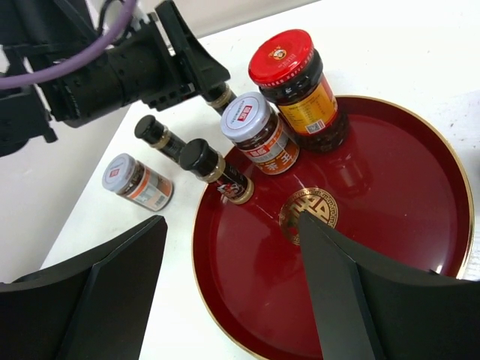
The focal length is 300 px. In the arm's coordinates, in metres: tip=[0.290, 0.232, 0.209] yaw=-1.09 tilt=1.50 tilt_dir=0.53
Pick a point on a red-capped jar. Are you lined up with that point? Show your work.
Red-capped jar: at (286, 67)
Spot straight below the gripper: (344, 297)
Error right in the picture ≈ 0.028 m (as if seen from straight overhead; perspective puts the point's pixel left of the landing spot)
Error up in the picture ≈ 0.161 m
Picture right, in the arm's axes = (cos(yaw), sin(yaw)) = (cos(-1.09), sin(-1.09)) = (0.462, -0.887)
Picture up, in the arm's axes = (-sin(yaw), cos(yaw)) = (0.887, 0.462)
Move = error right × picture right + error up × picture up = 0.028 × (0.462, -0.887) + 0.161 × (0.887, 0.462) = (0.156, 0.050) m
Goal = tip + move = (0.290, 0.232) + (0.156, 0.050) = (0.446, 0.282) m
Length of the move = √(0.156² + 0.050²) = 0.164 m
Lined up (within 0.02 m)? 0.164 ≥ 0.02, so no
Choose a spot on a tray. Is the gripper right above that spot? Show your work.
Tray: at (392, 189)
Spot straight below the gripper: (344, 297)
Error right in the picture ≈ 0.070 m
Error up in the picture ≈ 0.094 m
Picture right, in the arm's axes = (cos(yaw), sin(yaw)) = (cos(-1.09), sin(-1.09)) = (0.462, -0.887)
Picture up, in the arm's axes = (-sin(yaw), cos(yaw)) = (0.887, 0.462)
Move = error right × picture right + error up × picture up = 0.070 × (0.462, -0.887) + 0.094 × (0.887, 0.462) = (0.116, -0.019) m
Goal = tip + move = (0.290, 0.232) + (0.116, -0.019) = (0.406, 0.213) m
Length of the move = √(0.116² + (-0.019)²) = 0.118 m
Lined up (within 0.02 m)? 0.118 ≥ 0.02, so no
